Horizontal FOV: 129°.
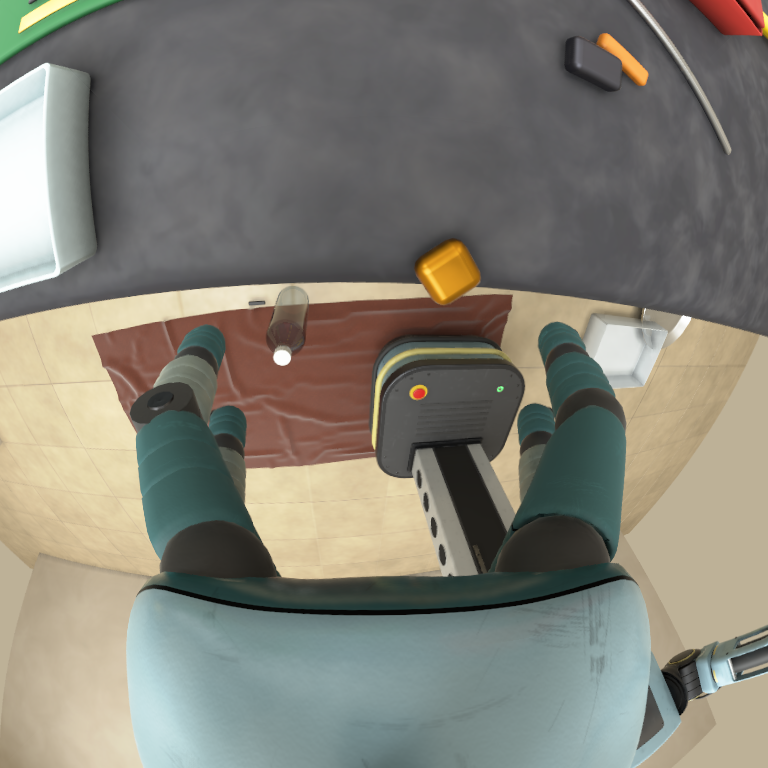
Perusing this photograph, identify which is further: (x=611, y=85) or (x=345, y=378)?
(x=345, y=378)

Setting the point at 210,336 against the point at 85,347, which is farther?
the point at 85,347

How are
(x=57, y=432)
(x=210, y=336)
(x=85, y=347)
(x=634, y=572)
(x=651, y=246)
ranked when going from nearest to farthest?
(x=210, y=336) < (x=651, y=246) < (x=85, y=347) < (x=57, y=432) < (x=634, y=572)

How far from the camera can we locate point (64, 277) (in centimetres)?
14.7

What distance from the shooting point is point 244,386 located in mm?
1068

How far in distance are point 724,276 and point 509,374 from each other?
68.2cm

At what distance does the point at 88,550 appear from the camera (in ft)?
5.15

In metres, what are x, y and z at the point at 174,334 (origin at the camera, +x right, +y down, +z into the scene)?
(-0.651, -0.154, 0.915)

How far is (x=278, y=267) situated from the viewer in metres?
0.18

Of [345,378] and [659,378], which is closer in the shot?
[345,378]

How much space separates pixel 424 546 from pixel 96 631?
2.44 m

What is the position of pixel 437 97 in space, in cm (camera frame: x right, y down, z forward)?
(2.9, -15.5, 13.7)

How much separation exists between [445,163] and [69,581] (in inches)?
129.11

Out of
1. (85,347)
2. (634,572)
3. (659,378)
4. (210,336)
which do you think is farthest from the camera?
(634,572)

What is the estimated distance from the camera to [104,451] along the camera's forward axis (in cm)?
111.9

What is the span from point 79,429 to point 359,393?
1.23m

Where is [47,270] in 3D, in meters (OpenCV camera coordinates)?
(-0.190, -0.064, 0.117)

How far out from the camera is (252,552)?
0.04 metres

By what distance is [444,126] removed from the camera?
14.8cm

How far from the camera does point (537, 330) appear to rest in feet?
3.72

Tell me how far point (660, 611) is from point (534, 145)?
331.0 centimetres

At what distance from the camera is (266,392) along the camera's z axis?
1091 millimetres

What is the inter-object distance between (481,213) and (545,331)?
10.7cm
